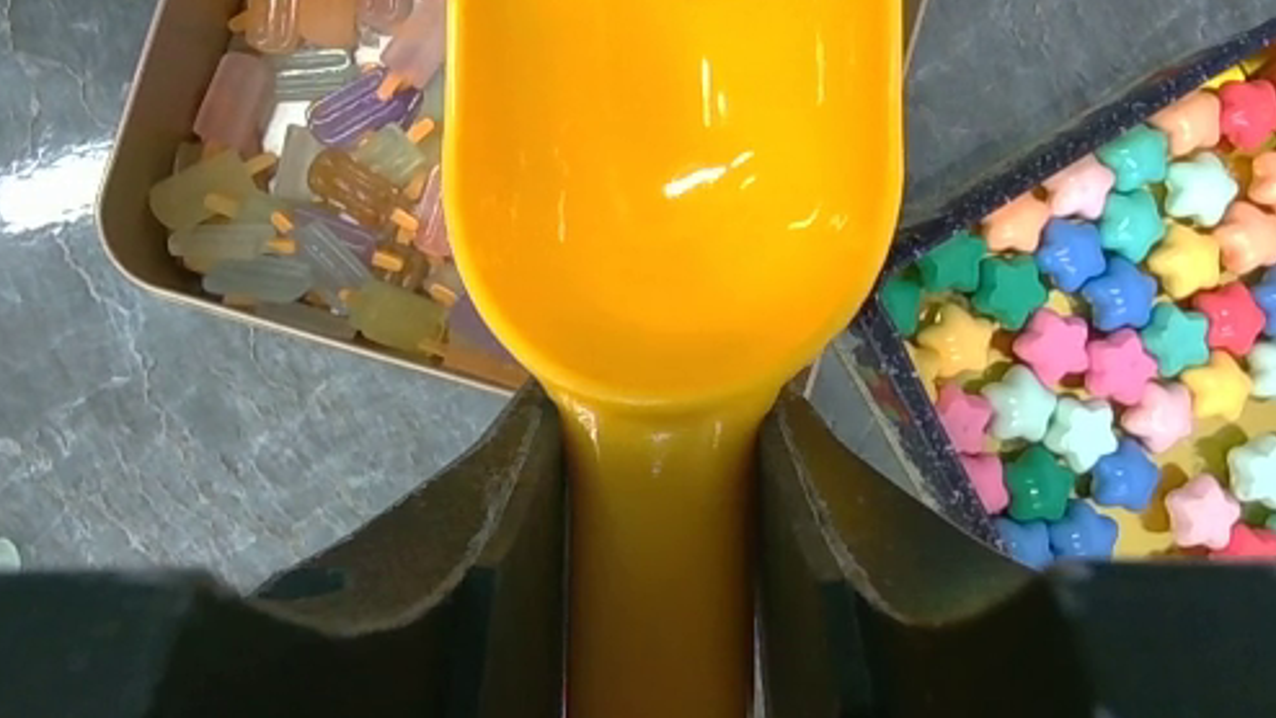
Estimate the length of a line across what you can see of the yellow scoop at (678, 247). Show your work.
Physical size ≈ 5.4 cm
Endpoints: (453, 247), (887, 247)
Size in the image = 887 - 453 = 434 px
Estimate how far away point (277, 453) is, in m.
0.30
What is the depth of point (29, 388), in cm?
28.9
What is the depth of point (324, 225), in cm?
28.0
